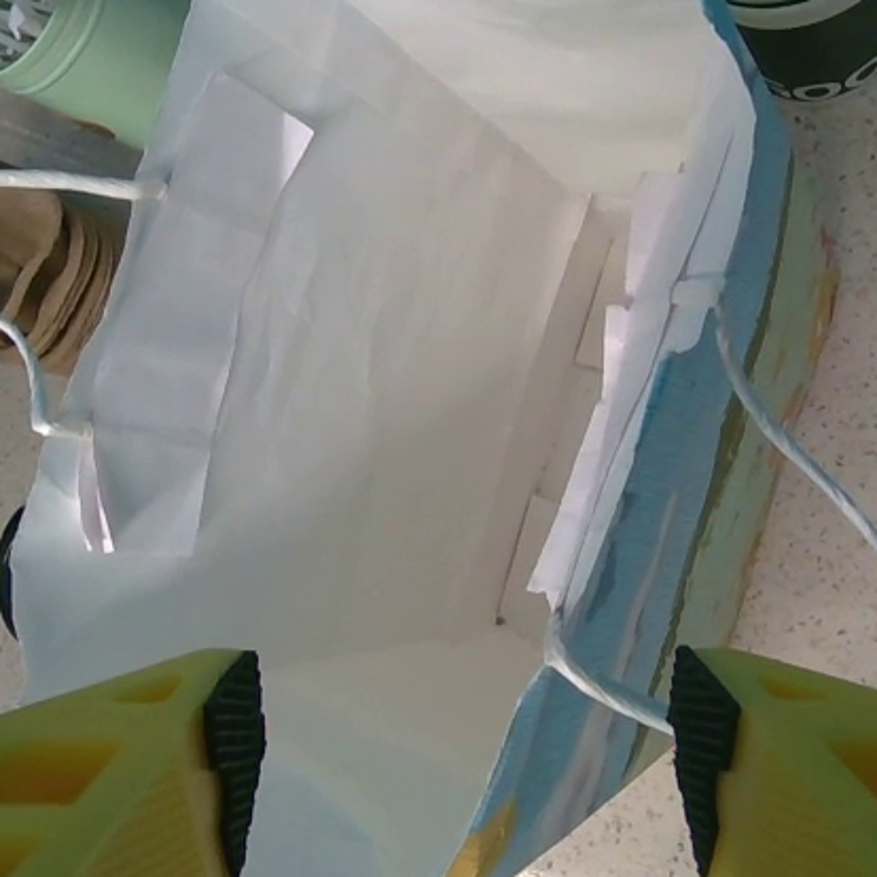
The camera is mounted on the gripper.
**Question:** What's the distance from the claw tips to the bag located at (399, 435)? Report lengths in centimeters.
**Answer:** 23.2 cm

